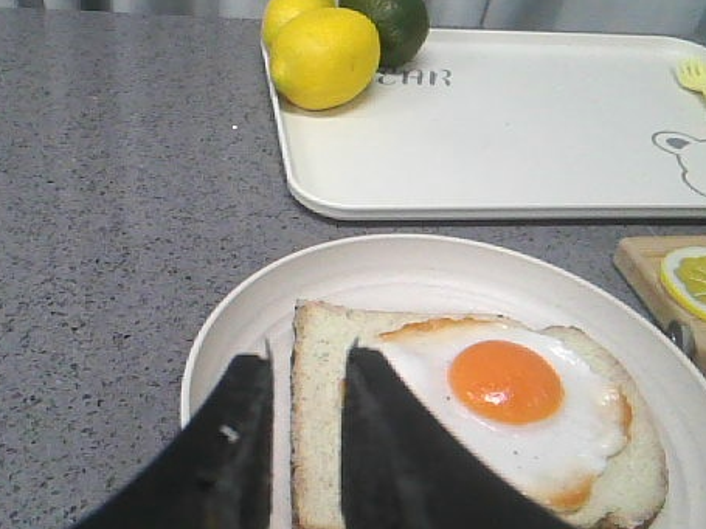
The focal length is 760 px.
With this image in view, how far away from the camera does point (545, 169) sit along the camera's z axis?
475mm

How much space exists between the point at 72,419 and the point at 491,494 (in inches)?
9.60

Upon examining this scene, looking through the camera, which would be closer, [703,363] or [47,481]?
[47,481]

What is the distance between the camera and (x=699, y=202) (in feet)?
1.46

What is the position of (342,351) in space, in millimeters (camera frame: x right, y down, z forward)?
(-4, 35, 308)

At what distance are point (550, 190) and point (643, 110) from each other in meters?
0.16

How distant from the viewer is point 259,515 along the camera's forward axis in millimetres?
97

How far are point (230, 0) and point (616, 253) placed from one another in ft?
1.34

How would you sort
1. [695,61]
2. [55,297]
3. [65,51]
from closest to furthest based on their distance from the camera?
1. [55,297]
2. [65,51]
3. [695,61]

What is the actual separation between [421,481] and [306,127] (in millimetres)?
425

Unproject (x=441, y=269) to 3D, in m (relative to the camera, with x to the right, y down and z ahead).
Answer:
(0.041, 0.002, 0.362)

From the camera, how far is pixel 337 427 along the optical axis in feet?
0.91

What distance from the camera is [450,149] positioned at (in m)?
0.48

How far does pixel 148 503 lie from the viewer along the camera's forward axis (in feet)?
0.24

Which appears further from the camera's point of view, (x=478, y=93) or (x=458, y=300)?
(x=478, y=93)

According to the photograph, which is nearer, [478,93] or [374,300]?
[374,300]

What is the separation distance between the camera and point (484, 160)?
1.563 ft

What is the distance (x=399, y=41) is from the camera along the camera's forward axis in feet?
1.78

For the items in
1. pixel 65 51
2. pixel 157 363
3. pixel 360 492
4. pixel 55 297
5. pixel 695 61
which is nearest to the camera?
pixel 360 492

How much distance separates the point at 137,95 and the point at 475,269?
0.28 meters

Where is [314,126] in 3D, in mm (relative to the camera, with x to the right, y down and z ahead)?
(-25, -89, 488)

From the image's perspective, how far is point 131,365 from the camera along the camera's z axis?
312 mm

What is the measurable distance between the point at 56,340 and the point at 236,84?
272 millimetres
